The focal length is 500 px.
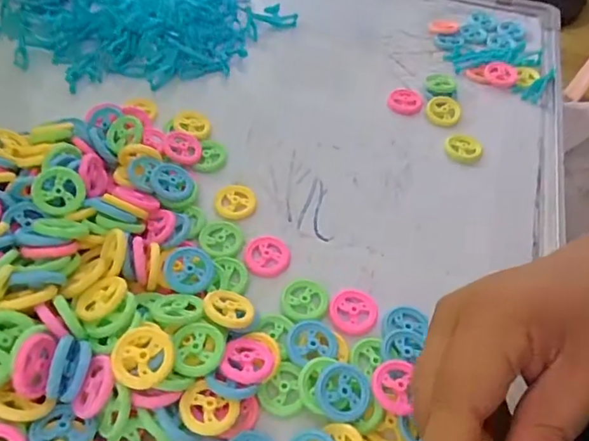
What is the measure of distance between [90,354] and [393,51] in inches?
15.37

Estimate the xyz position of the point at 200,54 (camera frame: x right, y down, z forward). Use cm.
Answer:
(-8.6, -15.1, 45.8)

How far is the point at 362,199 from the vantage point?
1.241 ft

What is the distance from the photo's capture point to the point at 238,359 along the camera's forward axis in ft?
0.895

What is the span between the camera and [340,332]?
0.303 metres

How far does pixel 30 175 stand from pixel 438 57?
1.244 feet

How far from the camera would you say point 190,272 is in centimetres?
30.5

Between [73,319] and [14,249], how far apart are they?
2.13 inches

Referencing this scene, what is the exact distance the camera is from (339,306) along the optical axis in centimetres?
31.6

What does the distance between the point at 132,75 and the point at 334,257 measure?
0.829ft

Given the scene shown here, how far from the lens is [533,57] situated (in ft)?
1.613

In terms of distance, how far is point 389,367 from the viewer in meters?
0.280

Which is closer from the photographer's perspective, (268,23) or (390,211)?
(390,211)

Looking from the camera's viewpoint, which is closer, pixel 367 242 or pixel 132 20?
pixel 367 242

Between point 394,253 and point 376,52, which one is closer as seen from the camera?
point 394,253

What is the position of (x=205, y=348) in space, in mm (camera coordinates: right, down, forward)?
(-48, 68, 269)

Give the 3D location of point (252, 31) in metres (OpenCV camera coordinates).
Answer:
(-0.041, -0.187, 0.497)

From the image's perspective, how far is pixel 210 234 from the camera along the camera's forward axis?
0.344 meters

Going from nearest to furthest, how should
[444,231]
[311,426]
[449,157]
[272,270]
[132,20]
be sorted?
[311,426]
[272,270]
[444,231]
[449,157]
[132,20]

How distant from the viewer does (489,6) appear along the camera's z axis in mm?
559

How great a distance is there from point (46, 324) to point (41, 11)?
363 millimetres

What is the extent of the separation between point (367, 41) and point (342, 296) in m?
0.295

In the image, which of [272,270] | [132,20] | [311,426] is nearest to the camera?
[311,426]
